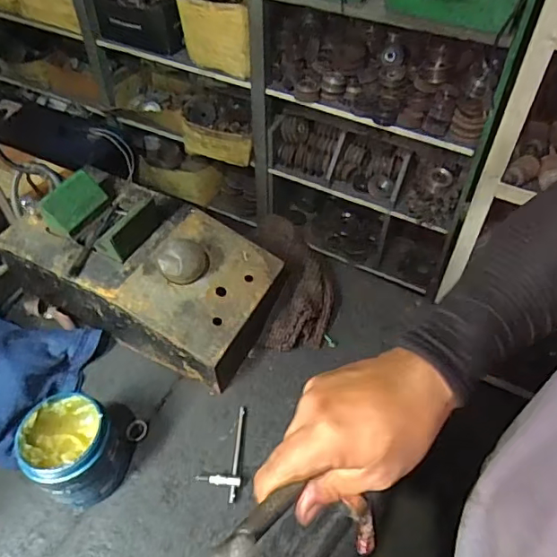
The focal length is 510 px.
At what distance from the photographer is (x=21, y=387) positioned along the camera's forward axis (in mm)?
615

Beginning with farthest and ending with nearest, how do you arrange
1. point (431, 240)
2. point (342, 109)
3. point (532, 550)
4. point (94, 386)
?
point (431, 240) → point (342, 109) → point (94, 386) → point (532, 550)

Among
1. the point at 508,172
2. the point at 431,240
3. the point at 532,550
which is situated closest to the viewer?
the point at 532,550

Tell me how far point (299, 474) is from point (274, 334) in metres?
0.36

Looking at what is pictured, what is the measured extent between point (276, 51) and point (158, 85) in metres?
0.63

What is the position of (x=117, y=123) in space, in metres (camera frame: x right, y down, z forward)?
(-0.582, -0.563, 1.833)

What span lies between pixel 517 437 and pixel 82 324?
0.56 meters

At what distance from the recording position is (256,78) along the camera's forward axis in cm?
139.5

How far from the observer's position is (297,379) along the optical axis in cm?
68.3

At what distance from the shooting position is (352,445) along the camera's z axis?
1.108 feet

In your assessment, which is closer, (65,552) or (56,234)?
(65,552)

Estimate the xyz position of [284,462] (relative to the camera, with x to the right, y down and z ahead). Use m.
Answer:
(0.004, 0.123, 0.350)

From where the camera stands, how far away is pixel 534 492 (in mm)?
346

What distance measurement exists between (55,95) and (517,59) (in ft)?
5.37

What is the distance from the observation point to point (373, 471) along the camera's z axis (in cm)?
34.8

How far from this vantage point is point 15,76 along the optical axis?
6.301 feet

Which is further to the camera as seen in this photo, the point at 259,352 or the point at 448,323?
the point at 259,352

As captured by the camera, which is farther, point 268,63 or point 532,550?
point 268,63

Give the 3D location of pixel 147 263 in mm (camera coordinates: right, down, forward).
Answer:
(-167, -20, 656)

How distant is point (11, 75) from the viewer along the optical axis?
192.9cm

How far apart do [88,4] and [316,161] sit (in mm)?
829

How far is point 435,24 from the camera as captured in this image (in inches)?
39.99

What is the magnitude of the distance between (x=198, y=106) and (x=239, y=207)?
1.358 feet
